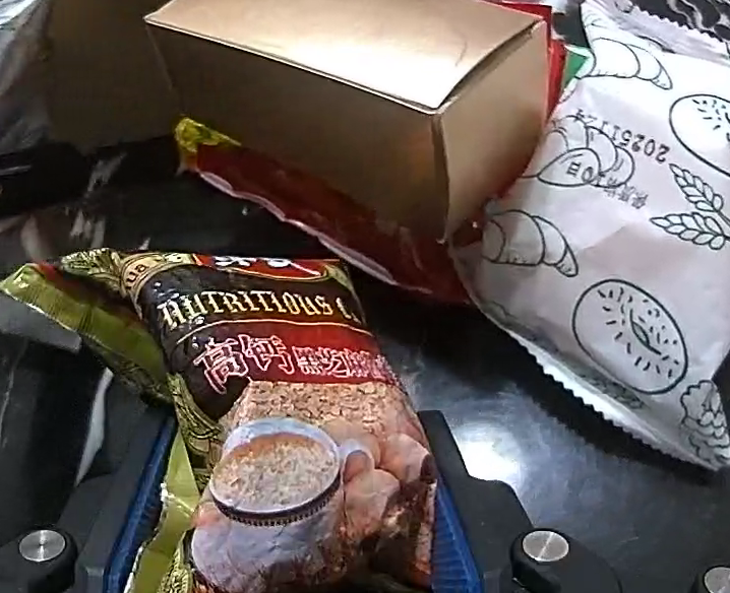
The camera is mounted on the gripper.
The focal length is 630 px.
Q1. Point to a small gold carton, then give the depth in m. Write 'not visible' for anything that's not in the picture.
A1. (x=359, y=83), 0.119 m

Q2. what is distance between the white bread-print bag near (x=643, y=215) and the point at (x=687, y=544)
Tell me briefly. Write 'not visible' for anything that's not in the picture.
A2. Estimated: 0.075 m.

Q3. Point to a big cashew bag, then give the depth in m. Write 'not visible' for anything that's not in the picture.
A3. not visible

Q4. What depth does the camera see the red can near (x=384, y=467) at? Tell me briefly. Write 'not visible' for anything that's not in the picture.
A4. not visible

